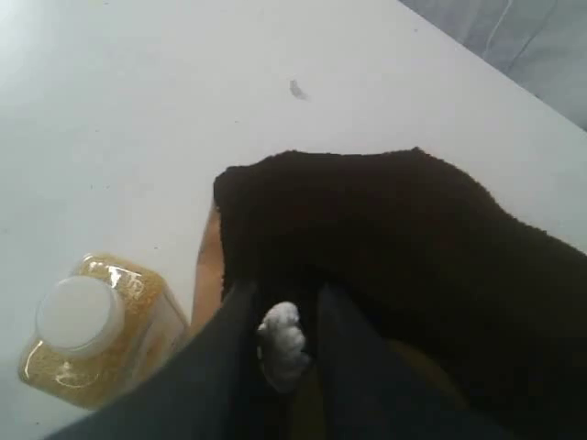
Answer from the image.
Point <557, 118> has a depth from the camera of fifty-two centimetres.
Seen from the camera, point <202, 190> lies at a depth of forty-five centimetres.
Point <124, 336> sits twenty-six centimetres from the camera.
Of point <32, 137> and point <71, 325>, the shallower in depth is point <71, 325>.
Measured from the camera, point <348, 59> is fifty-five centimetres away.
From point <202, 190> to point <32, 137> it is nineteen centimetres.
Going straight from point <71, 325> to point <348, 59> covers forty-three centimetres.
